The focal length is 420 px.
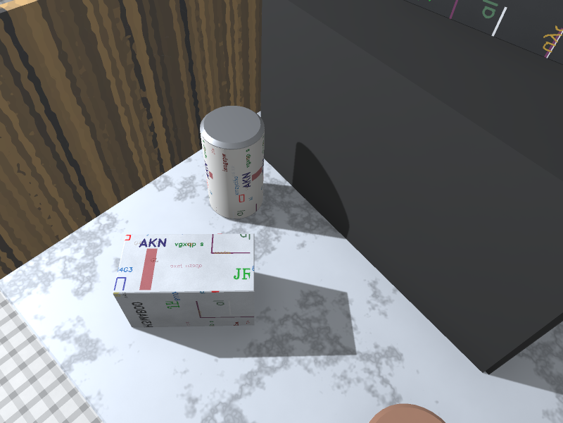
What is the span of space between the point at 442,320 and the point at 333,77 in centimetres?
25.9

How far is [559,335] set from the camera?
1.435 ft

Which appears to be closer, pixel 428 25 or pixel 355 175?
pixel 428 25

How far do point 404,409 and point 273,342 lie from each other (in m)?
0.133

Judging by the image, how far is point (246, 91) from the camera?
3.229 ft

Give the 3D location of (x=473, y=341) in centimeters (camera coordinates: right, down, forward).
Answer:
(18.1, 12.2, 39.8)

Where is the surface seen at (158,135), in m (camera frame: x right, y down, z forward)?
(-0.246, -0.152, 0.848)

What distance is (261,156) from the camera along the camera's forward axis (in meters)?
0.451

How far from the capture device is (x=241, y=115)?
1.446 ft

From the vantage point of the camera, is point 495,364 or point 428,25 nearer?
point 428,25

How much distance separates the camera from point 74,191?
0.766 metres

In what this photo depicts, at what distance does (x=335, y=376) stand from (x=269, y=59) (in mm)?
329

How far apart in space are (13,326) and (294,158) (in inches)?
36.65

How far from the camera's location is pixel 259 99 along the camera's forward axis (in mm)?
1042

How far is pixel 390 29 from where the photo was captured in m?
0.360

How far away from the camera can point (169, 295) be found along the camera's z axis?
1.213 feet

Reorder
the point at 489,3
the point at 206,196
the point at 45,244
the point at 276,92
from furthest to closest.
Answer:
the point at 45,244, the point at 206,196, the point at 276,92, the point at 489,3
